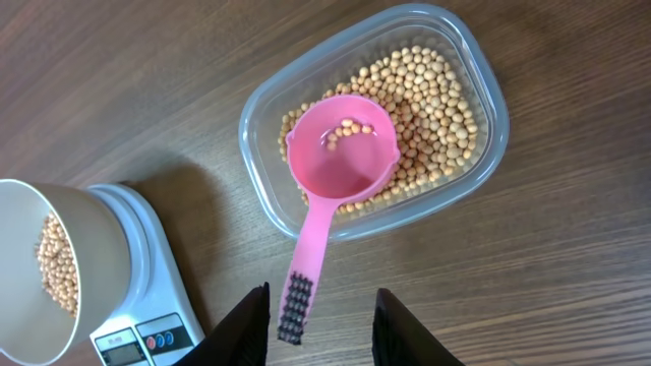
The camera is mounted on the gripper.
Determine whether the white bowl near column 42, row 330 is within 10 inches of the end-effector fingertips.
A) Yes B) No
B)
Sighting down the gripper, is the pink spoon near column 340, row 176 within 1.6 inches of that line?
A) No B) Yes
B)
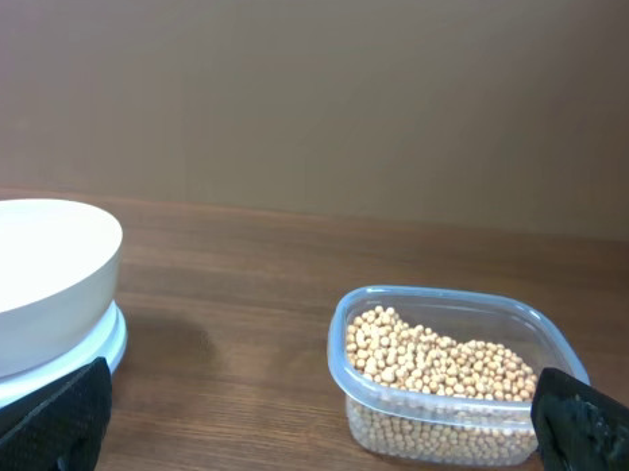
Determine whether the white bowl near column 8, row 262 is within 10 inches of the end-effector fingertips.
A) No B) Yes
A)
